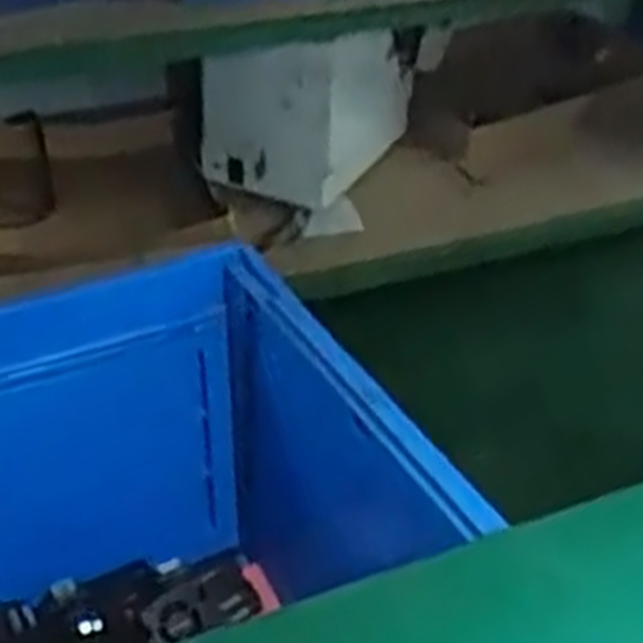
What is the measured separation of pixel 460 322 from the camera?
2.020 m

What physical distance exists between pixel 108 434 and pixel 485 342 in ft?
3.858

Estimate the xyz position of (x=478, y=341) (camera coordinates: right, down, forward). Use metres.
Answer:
(0.263, 0.033, 2.050)

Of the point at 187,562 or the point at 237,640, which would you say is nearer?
the point at 237,640

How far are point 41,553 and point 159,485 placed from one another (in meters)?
0.109

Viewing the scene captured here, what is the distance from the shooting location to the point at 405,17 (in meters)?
1.716

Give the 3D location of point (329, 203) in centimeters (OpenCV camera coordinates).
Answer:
(1.2, -19.3, 201.4)

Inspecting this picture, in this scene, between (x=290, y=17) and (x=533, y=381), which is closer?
(x=290, y=17)

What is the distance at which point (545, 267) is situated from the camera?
79.88 inches

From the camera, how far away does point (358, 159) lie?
201.7 centimetres

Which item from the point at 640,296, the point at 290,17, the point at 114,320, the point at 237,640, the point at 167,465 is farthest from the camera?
the point at 640,296

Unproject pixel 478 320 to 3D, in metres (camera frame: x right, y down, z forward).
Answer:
(0.261, -0.001, 2.032)

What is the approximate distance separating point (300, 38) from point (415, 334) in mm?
543

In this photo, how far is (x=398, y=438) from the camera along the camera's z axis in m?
0.862

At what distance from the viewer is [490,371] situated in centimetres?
209.1

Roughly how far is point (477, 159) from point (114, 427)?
127.2 cm

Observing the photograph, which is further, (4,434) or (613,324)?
(613,324)

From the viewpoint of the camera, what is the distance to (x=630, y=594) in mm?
478

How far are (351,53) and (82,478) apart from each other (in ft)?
3.163

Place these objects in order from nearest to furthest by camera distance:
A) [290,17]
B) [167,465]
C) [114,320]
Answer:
[114,320], [167,465], [290,17]

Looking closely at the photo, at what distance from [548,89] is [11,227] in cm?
112.9

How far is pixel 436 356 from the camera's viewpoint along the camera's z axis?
2041 millimetres

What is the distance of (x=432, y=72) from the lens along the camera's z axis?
225.4cm
